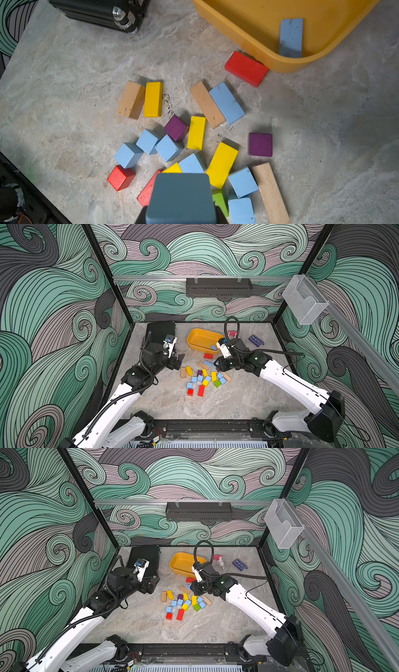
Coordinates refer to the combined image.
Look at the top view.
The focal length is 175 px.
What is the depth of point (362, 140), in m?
0.23
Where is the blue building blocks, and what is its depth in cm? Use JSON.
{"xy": [167, 147], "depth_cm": 27.5}
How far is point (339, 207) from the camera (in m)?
0.23
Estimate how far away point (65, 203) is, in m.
0.35
